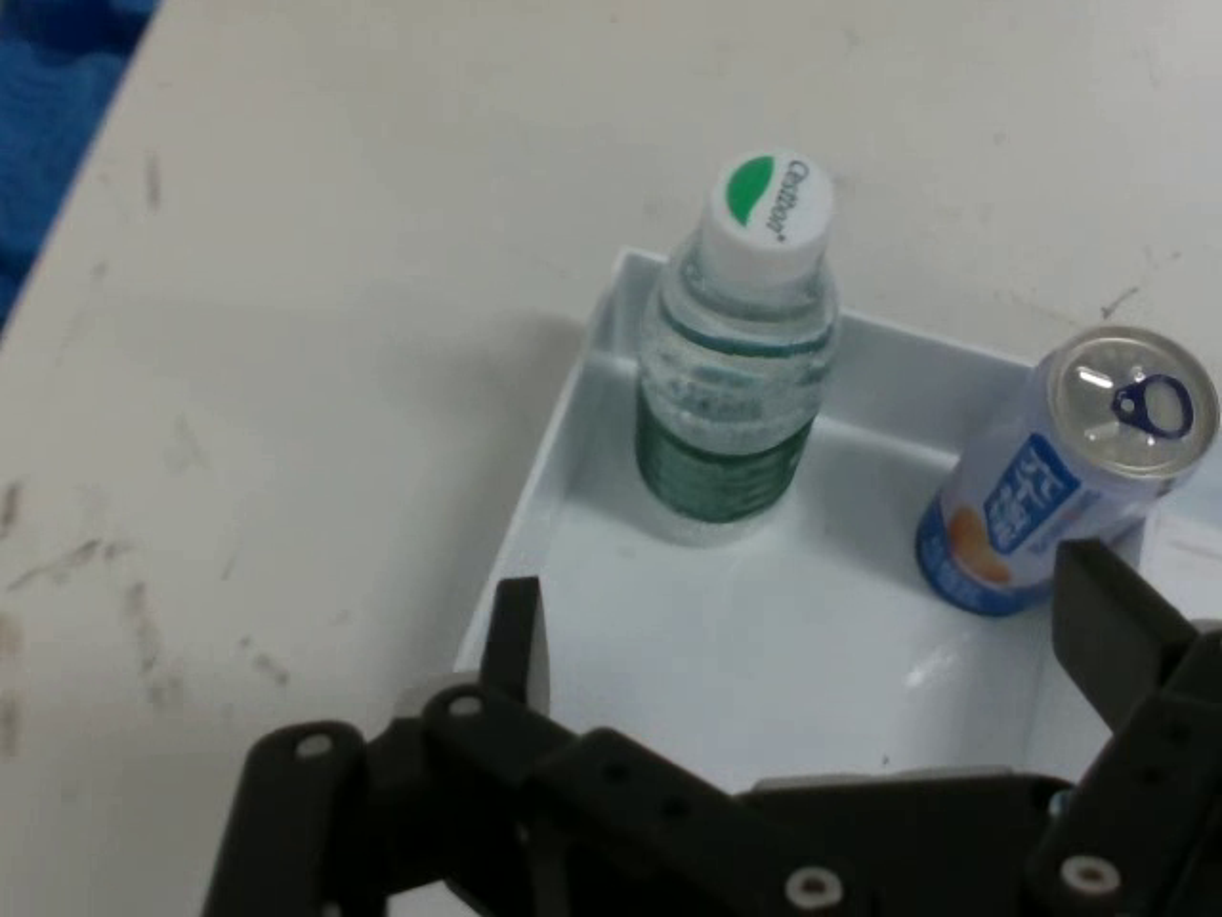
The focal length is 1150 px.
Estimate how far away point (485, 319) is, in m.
0.496
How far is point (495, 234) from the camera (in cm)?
51.5
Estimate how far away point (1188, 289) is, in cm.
50.6
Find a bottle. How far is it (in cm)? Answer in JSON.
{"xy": [739, 325], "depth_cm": 30.8}
